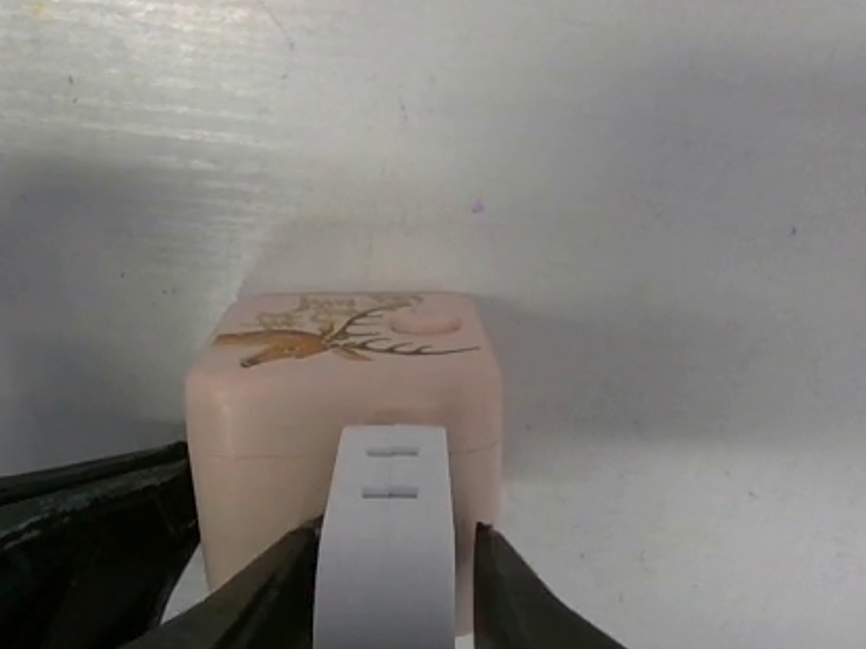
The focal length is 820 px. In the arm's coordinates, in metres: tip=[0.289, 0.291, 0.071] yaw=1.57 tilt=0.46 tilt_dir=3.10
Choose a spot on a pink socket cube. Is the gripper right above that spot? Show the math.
Pink socket cube: pixel (295, 368)
Where the gripper would land: (391, 550)
Gap right in the picture ≈ -0.017 m
Gap up in the picture ≈ 0.032 m
Picture right, in the arm's axes = (cos(yaw), sin(yaw)) = (cos(1.57), sin(1.57)) = (0.001, 1.000)
Picture up, in the arm's axes = (-sin(yaw), cos(yaw)) = (-1.000, 0.001)
Move = gap right * picture right + gap up * picture up = -0.017 * (0.001, 1.000) + 0.032 * (-1.000, 0.001) = (-0.032, -0.017) m
Goal = tip + move = (0.289, 0.291) + (-0.032, -0.017) = (0.257, 0.274) m
Length of the move = sqrt((-0.032)^2 + (-0.017)^2) = 0.036 m
Lined up (within 0.02 m)? 0.036 >= 0.02, so no
